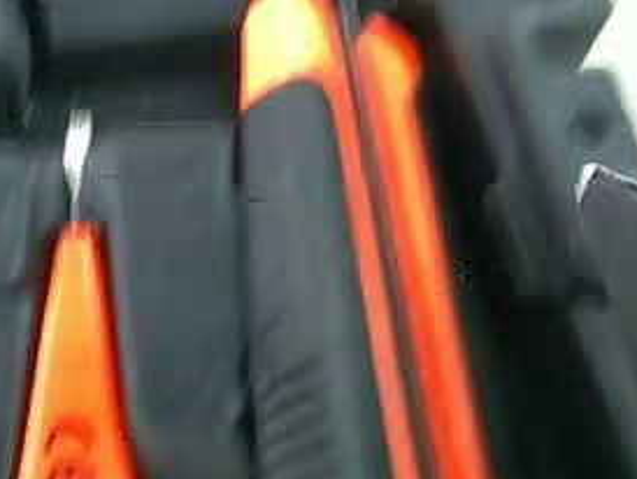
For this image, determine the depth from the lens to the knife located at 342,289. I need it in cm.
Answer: The camera is 11.6 centimetres from the knife located at 342,289.
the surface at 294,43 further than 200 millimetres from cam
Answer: no
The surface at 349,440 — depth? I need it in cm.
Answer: The camera is 10.6 centimetres from the surface at 349,440.
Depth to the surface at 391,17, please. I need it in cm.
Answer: Roughly 14.8 centimetres.
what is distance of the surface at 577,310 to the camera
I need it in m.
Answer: About 0.121 metres.
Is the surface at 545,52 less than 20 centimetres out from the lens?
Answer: yes
